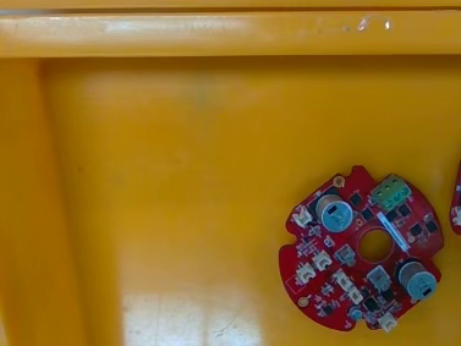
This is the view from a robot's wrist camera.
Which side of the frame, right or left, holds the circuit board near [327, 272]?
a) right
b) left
a
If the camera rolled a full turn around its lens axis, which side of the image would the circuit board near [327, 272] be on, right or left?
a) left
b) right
b
